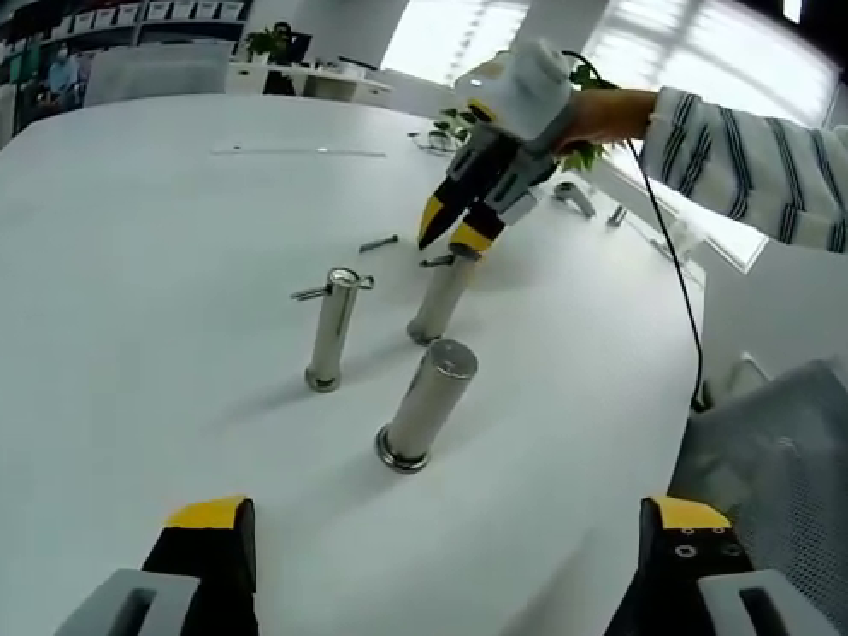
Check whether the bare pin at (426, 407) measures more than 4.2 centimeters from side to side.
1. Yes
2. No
2.

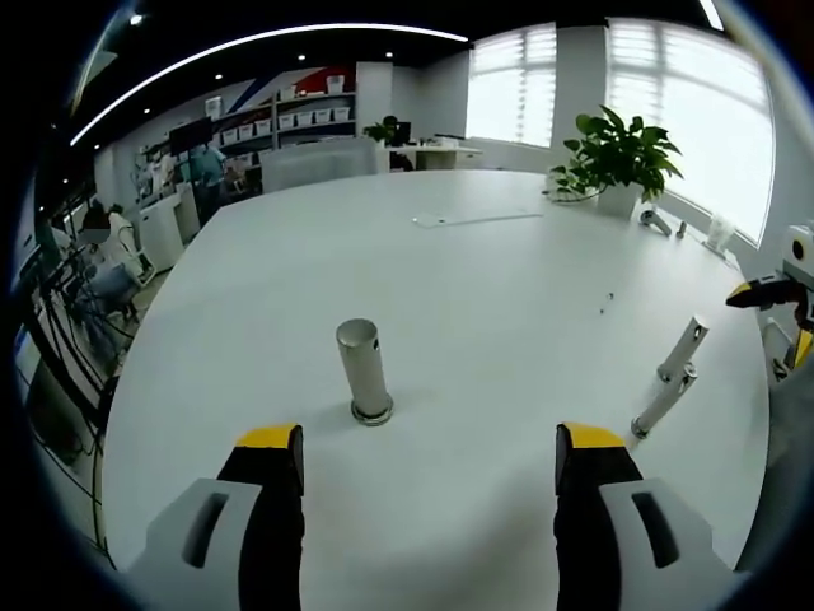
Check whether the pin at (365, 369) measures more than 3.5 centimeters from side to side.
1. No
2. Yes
1.

